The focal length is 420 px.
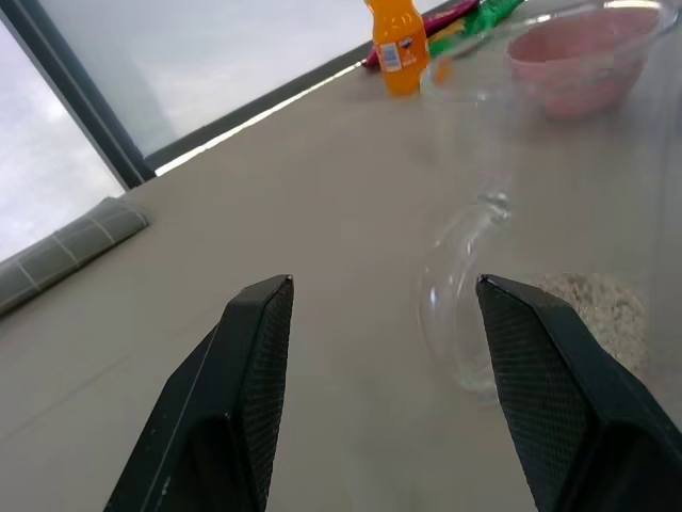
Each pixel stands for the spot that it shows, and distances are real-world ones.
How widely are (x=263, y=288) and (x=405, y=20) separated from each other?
1.569 ft

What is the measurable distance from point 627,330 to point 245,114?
2.472 feet

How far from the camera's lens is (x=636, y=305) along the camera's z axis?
0.169 metres

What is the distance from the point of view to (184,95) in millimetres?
742

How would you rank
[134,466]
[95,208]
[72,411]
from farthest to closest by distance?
[95,208] → [72,411] → [134,466]

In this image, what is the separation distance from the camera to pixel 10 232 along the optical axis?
2.249 ft

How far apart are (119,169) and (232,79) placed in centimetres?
25.9

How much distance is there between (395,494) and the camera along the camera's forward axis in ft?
0.448

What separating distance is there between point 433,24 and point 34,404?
623 millimetres

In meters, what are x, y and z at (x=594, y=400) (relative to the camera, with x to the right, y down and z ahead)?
(0.036, 0.020, 0.059)

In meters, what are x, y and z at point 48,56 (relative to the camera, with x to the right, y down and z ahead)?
(-0.454, -0.315, 0.642)

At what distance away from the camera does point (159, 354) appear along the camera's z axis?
0.873ft

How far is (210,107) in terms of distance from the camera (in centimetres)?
76.6

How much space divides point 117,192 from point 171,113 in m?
0.172

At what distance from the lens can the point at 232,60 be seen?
757 mm

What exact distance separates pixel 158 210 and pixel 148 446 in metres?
0.480

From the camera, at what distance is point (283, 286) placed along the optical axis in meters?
0.095

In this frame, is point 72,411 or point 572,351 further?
point 72,411

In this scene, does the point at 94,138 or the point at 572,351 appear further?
the point at 94,138

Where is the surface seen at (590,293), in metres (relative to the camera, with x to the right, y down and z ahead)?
(0.108, 0.015, 0.181)

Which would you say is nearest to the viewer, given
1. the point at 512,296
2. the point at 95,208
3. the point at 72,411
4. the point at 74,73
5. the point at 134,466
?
the point at 134,466

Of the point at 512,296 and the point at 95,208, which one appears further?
the point at 95,208

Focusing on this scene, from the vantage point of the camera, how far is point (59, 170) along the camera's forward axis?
70.2 cm
